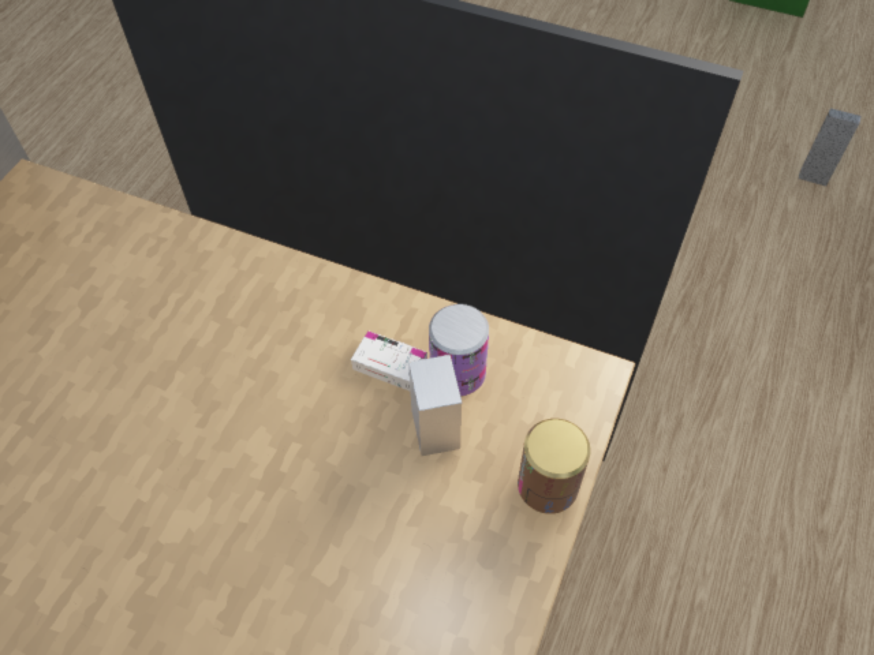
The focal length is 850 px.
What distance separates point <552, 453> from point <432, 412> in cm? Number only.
14.3

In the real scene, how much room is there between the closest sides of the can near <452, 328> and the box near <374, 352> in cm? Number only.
0.7

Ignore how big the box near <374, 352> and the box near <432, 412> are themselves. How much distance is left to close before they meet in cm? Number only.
2.7

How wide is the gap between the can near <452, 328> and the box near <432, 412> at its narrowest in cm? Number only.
1.0

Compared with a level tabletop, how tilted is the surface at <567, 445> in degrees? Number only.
0

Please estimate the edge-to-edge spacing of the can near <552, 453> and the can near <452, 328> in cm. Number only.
11.9

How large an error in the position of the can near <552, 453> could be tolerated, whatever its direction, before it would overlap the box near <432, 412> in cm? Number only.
8.0

